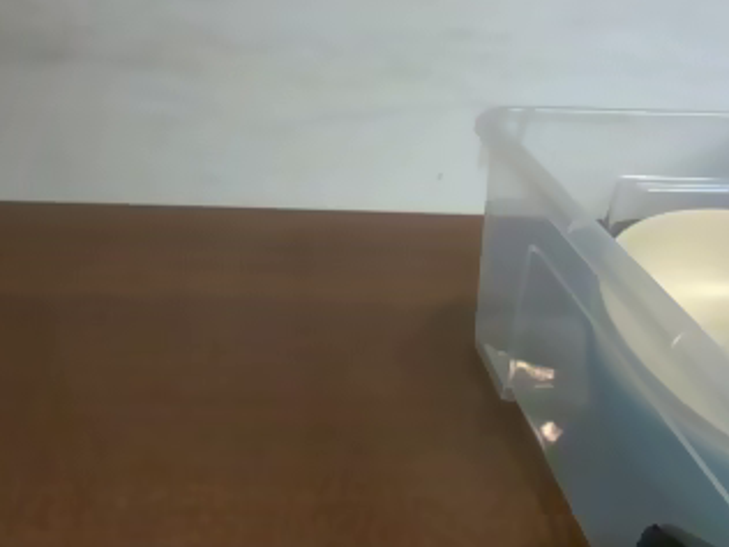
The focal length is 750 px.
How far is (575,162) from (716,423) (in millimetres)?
241

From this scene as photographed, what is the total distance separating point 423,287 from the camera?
1.733 ft

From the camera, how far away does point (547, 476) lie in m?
0.371

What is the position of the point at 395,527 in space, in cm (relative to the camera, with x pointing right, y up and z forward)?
(1.3, -11.2, 33.0)

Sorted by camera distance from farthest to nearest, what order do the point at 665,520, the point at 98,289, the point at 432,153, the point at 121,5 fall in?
the point at 432,153
the point at 121,5
the point at 98,289
the point at 665,520

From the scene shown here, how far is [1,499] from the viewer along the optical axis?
31.5cm

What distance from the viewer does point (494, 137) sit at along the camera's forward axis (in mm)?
399

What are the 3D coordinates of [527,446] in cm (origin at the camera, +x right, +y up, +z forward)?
(8.1, -8.8, 38.8)

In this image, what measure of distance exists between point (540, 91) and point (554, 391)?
0.322m

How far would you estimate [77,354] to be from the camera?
16.46 inches

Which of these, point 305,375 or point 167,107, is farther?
point 167,107

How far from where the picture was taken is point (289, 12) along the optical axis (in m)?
0.557

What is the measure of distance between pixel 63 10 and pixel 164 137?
0.118 m

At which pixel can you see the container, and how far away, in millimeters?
(580, 326), 319 millimeters

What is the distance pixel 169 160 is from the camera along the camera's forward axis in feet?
1.962

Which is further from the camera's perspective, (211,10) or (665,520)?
(211,10)

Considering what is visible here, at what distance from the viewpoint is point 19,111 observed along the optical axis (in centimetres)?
56.4

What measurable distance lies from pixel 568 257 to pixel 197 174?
368 millimetres
